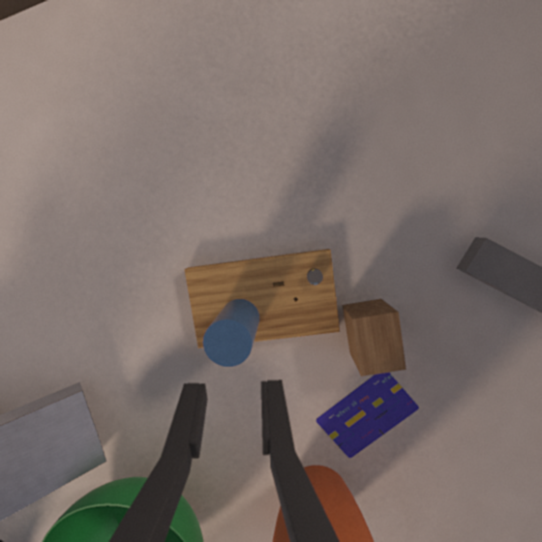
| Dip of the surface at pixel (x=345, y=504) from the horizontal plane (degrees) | 81 |
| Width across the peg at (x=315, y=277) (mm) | 14 |
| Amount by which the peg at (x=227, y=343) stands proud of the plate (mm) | 63 |
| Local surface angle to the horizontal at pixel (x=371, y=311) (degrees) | 89 |
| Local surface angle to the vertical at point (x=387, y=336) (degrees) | 90 |
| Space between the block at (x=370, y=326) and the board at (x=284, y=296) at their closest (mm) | 6 |
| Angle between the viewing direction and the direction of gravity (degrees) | 9 |
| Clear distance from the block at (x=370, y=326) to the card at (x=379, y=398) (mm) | 19 |
